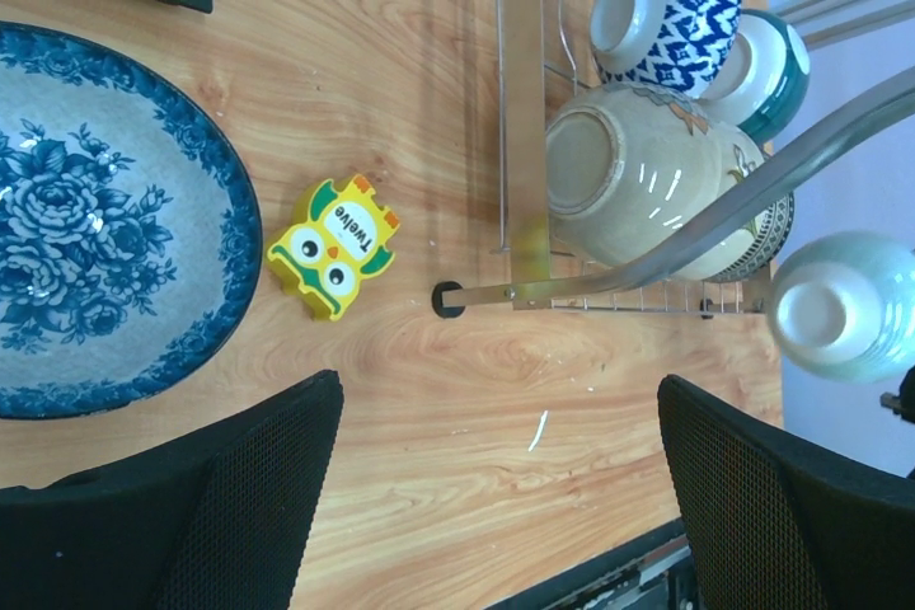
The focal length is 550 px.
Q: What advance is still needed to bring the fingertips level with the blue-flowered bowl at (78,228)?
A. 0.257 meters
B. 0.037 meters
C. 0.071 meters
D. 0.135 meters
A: C
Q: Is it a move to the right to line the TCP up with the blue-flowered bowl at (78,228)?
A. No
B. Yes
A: A
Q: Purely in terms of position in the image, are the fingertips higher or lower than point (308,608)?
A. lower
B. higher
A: B
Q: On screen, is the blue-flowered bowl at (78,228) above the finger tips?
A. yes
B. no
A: A
